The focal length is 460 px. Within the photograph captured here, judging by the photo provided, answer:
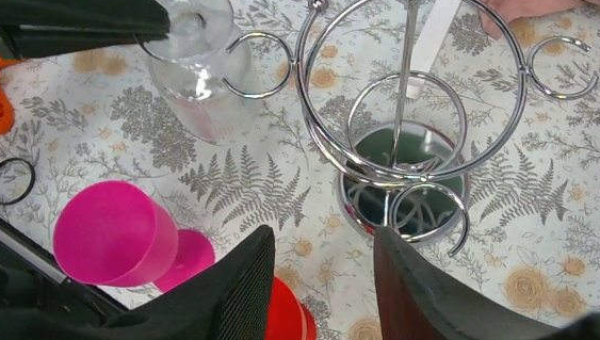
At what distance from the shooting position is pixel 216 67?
0.932 feet

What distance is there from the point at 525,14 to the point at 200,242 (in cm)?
46.1

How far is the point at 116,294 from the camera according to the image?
20.45 inches

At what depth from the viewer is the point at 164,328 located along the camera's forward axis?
0.07 m

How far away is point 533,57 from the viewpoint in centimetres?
52.2

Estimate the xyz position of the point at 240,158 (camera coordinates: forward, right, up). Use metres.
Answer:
(0.556, -0.070, 0.014)

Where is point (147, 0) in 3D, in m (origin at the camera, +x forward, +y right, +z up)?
(0.258, -0.083, 0.093)

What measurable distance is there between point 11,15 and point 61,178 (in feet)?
1.28

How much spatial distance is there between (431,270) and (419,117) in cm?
46.3

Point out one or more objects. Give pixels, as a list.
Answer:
- rack (404, 160)

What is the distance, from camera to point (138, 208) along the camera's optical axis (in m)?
0.41

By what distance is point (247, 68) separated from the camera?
1.006ft

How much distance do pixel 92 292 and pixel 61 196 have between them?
128 mm

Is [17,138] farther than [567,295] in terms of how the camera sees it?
Yes

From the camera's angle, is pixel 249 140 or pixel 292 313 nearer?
pixel 292 313

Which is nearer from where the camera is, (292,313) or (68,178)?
(292,313)

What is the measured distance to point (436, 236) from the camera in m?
0.49

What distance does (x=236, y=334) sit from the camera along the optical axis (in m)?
0.09
